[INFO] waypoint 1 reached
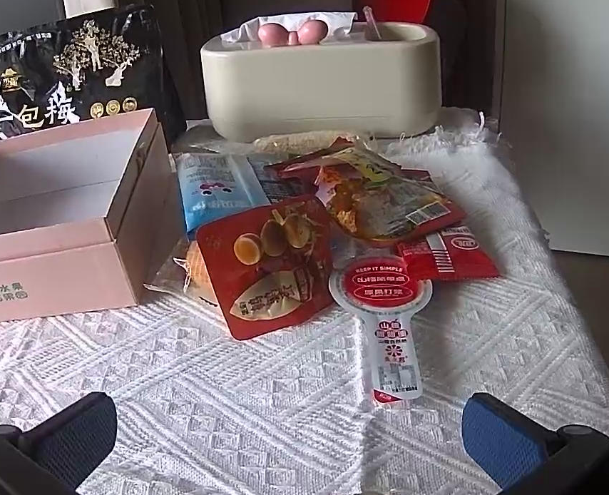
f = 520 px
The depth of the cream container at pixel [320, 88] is 49.9 cm.
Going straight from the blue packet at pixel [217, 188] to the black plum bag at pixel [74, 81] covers 29.3 cm.
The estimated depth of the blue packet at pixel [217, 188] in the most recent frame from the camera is 35.4 cm.
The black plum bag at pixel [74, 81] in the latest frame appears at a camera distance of 52.4 cm.
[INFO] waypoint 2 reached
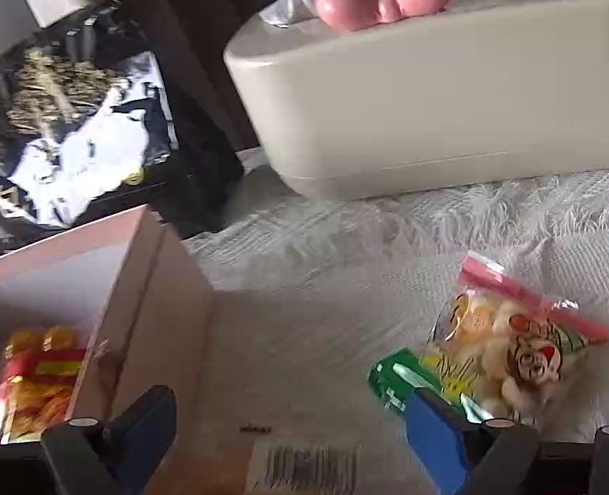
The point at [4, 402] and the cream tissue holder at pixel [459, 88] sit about 27.8 cm from each other.
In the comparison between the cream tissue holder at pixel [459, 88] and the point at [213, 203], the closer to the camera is the cream tissue holder at pixel [459, 88].
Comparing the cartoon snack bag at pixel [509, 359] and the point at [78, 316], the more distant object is the point at [78, 316].
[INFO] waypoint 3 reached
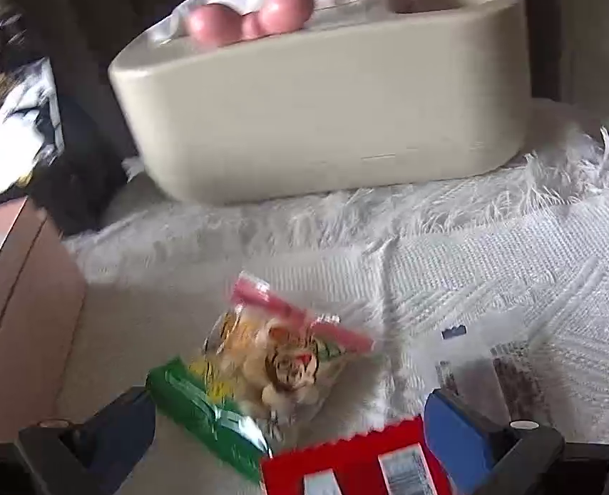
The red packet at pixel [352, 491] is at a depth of 16.9 cm.
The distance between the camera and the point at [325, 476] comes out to 17.5 cm.
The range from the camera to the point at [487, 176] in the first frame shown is 44.5 cm.
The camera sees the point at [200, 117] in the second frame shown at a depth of 32.8 cm.
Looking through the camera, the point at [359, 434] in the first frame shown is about 24.6 cm away.
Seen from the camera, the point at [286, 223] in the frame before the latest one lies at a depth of 31.5 cm.
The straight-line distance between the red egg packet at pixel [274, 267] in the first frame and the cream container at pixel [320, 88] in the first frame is 25.8 cm.
